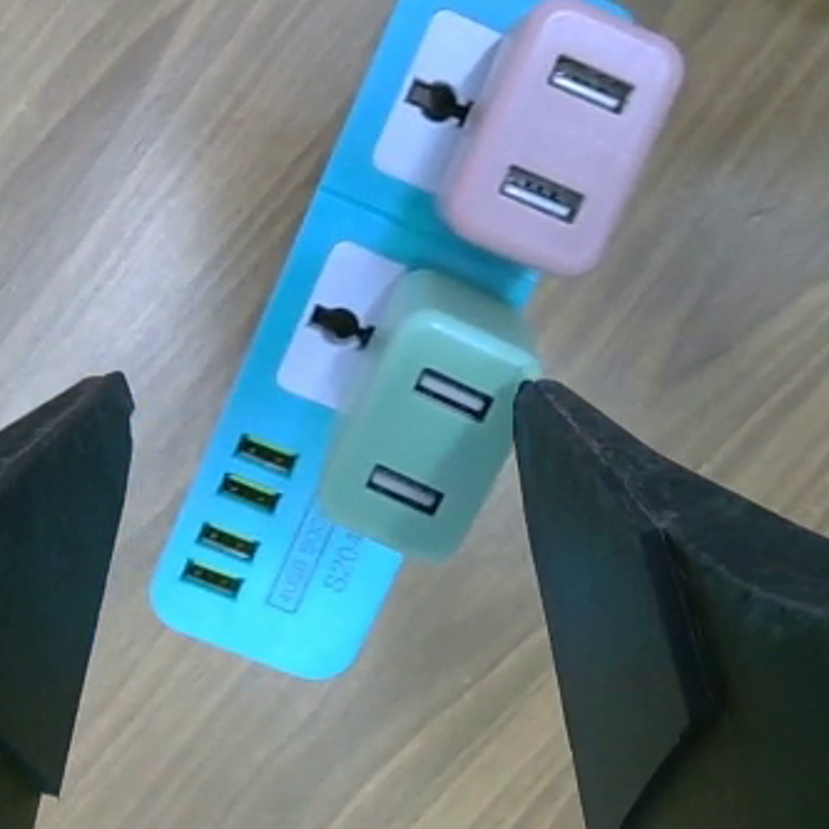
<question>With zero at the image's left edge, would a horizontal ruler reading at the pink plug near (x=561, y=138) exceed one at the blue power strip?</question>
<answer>yes</answer>
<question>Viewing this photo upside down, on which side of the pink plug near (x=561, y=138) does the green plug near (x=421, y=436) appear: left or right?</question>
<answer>right</answer>
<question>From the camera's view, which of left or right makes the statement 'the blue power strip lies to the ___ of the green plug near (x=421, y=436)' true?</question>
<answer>left</answer>
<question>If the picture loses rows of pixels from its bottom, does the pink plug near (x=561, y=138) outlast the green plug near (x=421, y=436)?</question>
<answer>yes</answer>
